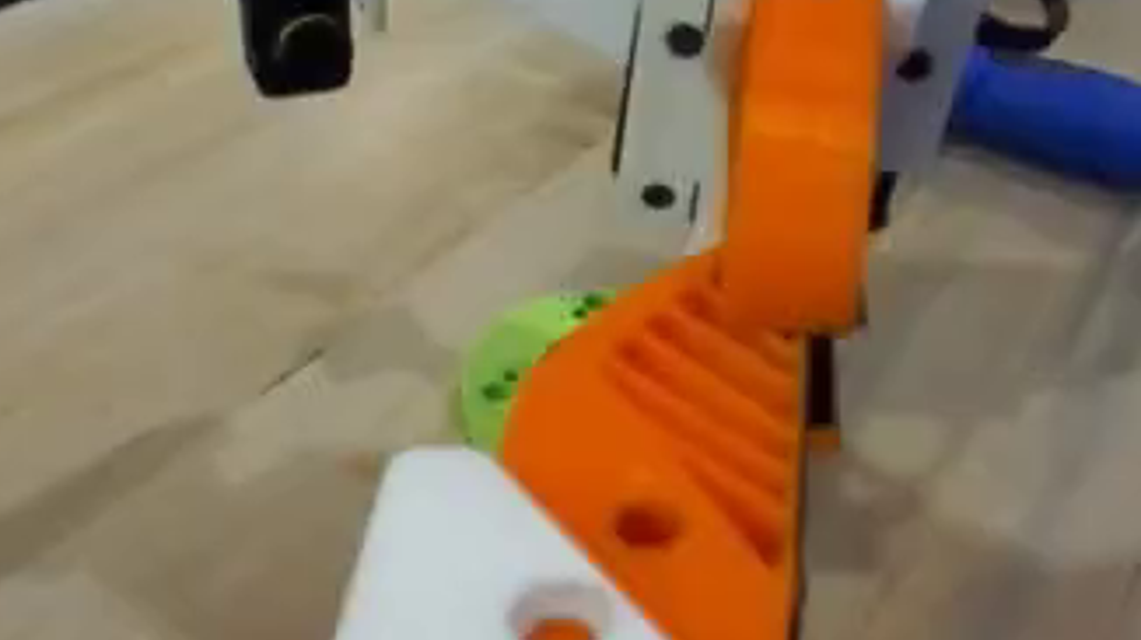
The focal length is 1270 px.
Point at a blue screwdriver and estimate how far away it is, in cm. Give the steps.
Location: (1058, 117)
Opposite edges: (1089, 177), (1114, 75)
Size in the image = √((1114 - 1089)² + (177 - 75)²) = 105 px
Actual size ≈ 4.6 cm
Depth = focal length × actual size / size in the image = 1270 × 4.6 / 105 = 55.6 cm
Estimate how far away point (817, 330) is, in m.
0.179
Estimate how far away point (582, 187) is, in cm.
54.3
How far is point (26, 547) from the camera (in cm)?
36.4
